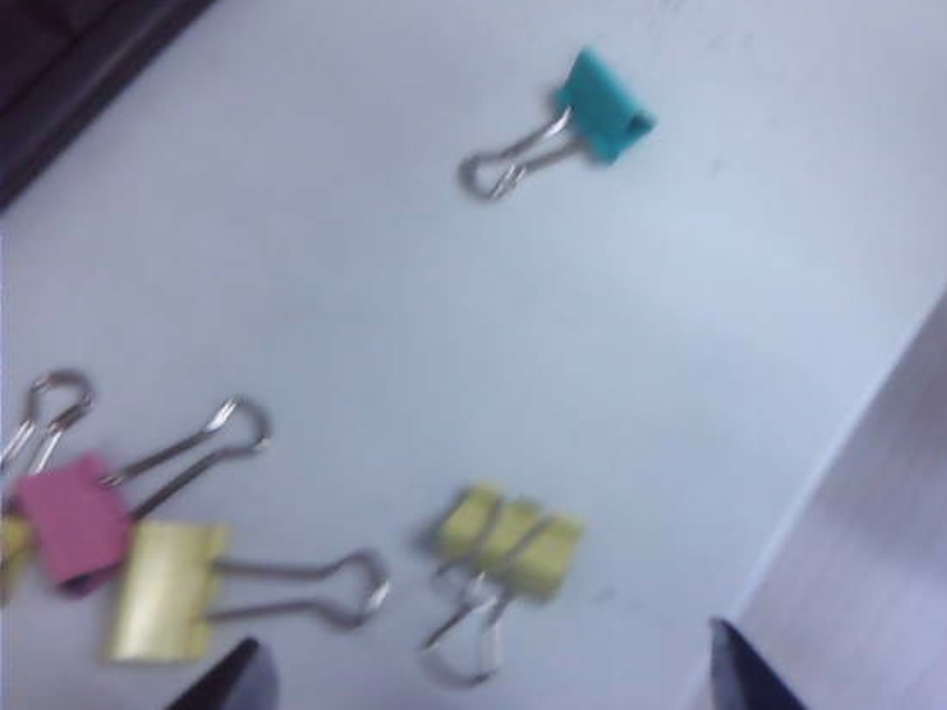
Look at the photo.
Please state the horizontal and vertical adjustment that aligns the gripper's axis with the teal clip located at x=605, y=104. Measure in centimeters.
Right by 1.8 centimetres, up by 3.5 centimetres.

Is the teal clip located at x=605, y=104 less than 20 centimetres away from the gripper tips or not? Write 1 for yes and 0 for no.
1

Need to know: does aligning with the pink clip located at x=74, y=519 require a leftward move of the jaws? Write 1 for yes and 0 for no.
1

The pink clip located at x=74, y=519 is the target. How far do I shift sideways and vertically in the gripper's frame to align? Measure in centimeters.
Left by 8.8 centimetres, down by 2.7 centimetres.

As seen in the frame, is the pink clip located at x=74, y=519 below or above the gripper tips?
Above.

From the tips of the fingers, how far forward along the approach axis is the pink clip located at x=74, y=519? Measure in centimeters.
5.3 centimetres.

